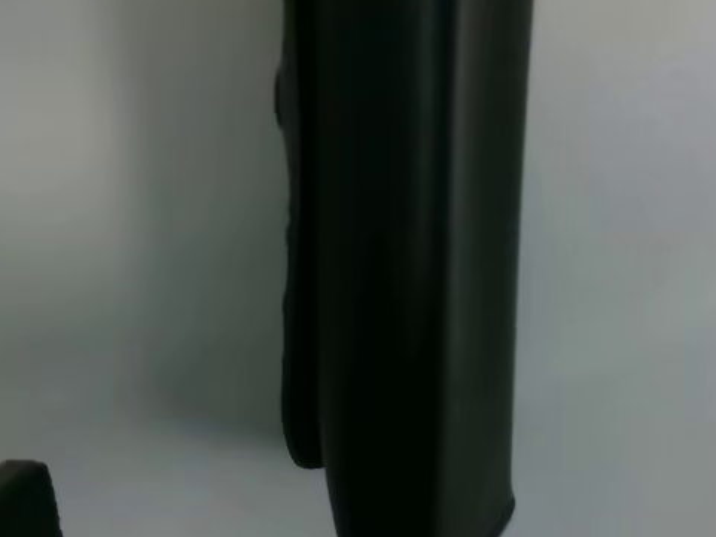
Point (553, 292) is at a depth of 19.1 cm.
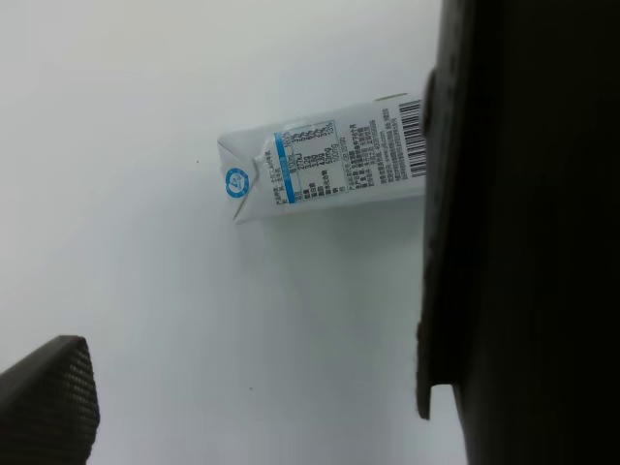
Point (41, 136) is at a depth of 33.4 cm.
